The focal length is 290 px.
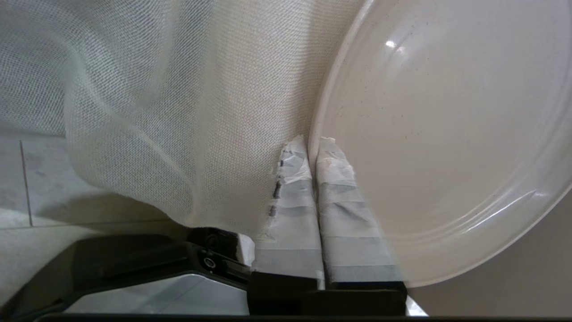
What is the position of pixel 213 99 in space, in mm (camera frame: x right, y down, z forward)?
(-29, -26, 113)

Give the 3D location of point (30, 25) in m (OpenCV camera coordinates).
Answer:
(-0.080, -0.043, 0.088)

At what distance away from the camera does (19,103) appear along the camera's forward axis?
0.109 metres

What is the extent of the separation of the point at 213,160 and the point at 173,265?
375mm

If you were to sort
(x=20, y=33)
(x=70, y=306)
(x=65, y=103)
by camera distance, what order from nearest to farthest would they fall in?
(x=20, y=33) < (x=65, y=103) < (x=70, y=306)

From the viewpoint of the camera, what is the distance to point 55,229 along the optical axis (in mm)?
577

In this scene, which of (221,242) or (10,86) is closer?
(10,86)

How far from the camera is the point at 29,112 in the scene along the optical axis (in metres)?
0.112

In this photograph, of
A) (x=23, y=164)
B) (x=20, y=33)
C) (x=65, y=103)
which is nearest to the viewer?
(x=20, y=33)

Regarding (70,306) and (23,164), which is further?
(23,164)

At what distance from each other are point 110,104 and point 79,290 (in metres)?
0.416

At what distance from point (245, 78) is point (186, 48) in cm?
2.4

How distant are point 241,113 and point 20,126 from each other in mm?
89

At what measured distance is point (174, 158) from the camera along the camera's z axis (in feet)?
0.447

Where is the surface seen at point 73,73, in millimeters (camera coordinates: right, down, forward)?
(-77, -33, 102)

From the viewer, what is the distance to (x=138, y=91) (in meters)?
0.110

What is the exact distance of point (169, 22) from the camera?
96mm

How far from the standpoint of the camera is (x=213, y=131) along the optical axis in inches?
4.78

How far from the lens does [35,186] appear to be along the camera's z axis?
0.531m

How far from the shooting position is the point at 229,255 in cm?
59.8

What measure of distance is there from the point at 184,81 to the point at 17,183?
2.008ft

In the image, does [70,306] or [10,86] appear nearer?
[10,86]

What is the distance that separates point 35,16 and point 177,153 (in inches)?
2.62
